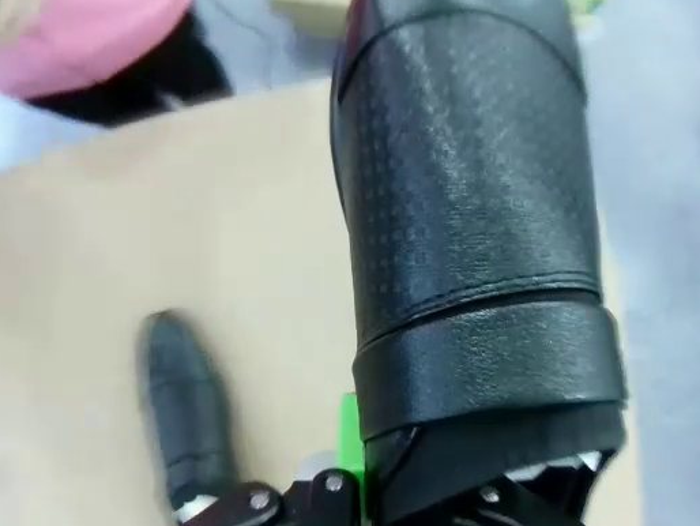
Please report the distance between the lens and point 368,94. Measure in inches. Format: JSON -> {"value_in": 4.4}
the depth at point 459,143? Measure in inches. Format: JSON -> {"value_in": 3.9}
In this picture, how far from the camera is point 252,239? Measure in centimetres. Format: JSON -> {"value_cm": 47.3}
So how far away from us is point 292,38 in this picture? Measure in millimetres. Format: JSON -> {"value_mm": 1409}
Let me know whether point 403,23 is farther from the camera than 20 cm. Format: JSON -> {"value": false}
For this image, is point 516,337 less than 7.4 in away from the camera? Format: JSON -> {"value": true}
